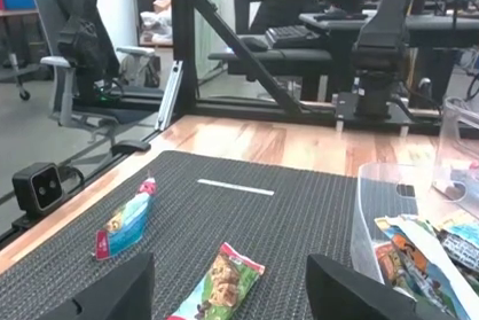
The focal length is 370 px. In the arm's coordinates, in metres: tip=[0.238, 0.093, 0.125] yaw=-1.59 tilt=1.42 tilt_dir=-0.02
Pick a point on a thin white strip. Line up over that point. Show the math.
Thin white strip: at (201, 181)
Going straight down, the gripper lands: below the picture
Offset right in the picture ≈ -0.005 m
Offset up in the picture ≈ 0.368 m
Picture right, in the arm's axes = (cos(yaw), sin(yaw)) = (cos(-1.59), sin(-1.59)) = (-0.019, -1.000)
Picture up, in the arm's axes = (-sin(yaw), cos(yaw)) = (1.000, -0.019)
Move = offset right × picture right + offset up × picture up = -0.005 × (-0.019, -1.000) + 0.368 × (1.000, -0.019) = (0.368, -0.002) m
Goal = tip + move = (0.238, 0.093) + (0.368, -0.002) = (0.606, 0.091) m
Distance to move = √(0.368² + (-0.002)²) = 0.368 m
Lined up before the move (within 0.02 m)? 0.368 ≥ 0.02, so no
